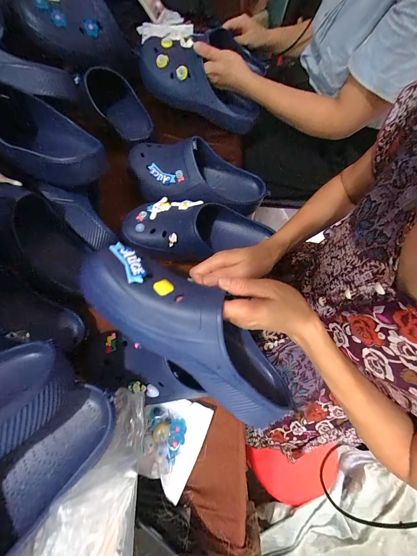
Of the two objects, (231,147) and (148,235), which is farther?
(231,147)

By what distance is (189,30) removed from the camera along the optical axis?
0.74 metres

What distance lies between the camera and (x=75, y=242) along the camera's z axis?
1.333ft

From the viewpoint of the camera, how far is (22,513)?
0.23 m

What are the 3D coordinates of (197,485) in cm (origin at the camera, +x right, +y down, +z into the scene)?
(-1.6, 29.6, 34.2)

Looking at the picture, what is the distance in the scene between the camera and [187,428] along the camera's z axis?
0.36m

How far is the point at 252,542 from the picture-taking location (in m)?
0.36

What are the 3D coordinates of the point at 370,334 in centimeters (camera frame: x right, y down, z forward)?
(16.3, 5.6, 24.2)

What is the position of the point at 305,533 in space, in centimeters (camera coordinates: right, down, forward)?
(25.7, 67.5, 63.6)

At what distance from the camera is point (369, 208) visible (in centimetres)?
27.7

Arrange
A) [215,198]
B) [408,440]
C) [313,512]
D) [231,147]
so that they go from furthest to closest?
[313,512] > [231,147] > [215,198] > [408,440]

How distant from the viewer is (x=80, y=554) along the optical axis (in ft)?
0.67

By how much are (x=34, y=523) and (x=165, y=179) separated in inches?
19.20

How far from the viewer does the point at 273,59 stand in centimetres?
69.7

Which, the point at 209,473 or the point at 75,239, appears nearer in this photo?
the point at 209,473

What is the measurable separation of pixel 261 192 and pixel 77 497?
0.49m

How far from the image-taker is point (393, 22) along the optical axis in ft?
1.29

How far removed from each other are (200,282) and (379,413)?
0.866 feet

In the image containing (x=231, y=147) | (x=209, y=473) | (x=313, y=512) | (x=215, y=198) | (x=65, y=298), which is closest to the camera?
(x=209, y=473)

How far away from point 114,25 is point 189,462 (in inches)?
32.46

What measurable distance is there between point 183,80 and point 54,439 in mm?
674

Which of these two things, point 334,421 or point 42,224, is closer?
point 42,224

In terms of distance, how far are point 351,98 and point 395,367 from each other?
51.9 cm
